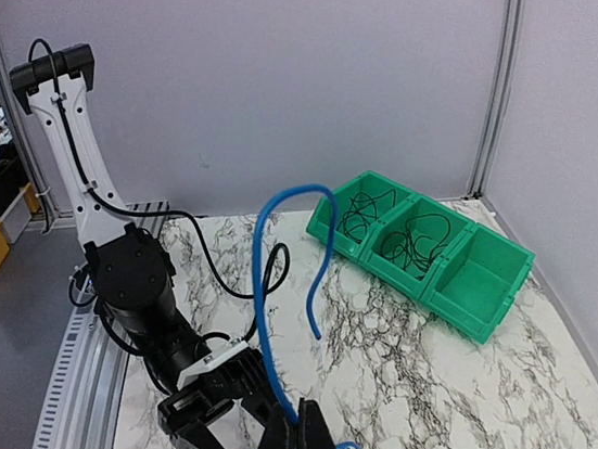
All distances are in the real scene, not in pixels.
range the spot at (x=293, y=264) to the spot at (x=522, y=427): 45.1 centimeters
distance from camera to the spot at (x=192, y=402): 27.1 centimeters
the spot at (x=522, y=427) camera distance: 38.7 centimeters
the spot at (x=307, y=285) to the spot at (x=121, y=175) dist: 47.9 centimeters
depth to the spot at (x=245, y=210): 84.4 centimeters
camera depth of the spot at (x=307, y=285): 60.6 centimeters
